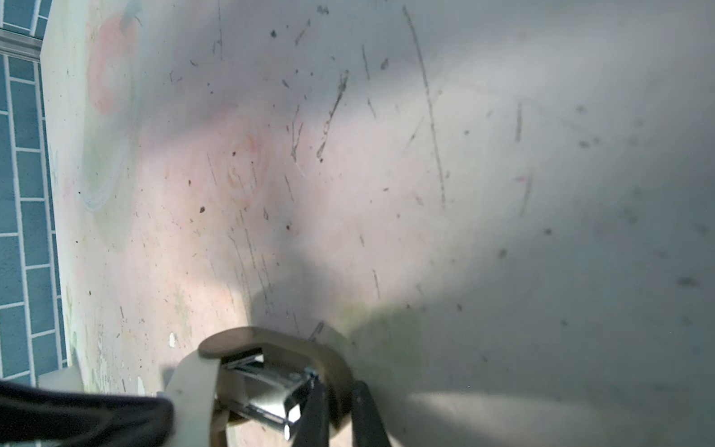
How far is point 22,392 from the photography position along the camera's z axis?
0.209ft

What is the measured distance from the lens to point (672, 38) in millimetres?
55

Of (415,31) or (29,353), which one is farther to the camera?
(29,353)

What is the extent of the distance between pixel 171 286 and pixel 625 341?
22.0 centimetres

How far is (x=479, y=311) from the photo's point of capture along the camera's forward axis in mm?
76

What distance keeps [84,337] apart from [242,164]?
480 millimetres

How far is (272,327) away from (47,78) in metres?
0.67

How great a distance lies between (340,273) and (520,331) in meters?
0.05

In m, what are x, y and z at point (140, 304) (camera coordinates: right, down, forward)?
(-0.181, 0.063, 0.240)

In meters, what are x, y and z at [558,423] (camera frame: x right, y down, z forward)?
(0.042, 0.039, 0.067)

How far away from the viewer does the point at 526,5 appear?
0.07 metres

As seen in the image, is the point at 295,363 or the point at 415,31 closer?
the point at 415,31

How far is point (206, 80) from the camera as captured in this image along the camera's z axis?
151mm

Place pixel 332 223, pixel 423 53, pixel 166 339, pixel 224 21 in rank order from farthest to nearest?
pixel 166 339 > pixel 224 21 > pixel 332 223 > pixel 423 53

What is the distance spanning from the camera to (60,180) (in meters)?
0.47

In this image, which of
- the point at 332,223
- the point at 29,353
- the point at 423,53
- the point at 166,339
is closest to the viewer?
the point at 423,53

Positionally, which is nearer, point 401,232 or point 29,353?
point 401,232

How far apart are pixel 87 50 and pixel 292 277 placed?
1.215 ft

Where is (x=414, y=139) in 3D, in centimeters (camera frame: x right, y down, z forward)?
(1.5, -2.1, 8.3)

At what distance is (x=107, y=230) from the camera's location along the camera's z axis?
11.54 inches

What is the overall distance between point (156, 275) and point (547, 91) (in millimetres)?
243

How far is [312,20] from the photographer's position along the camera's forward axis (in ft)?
0.34

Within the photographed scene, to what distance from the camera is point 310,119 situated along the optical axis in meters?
0.11
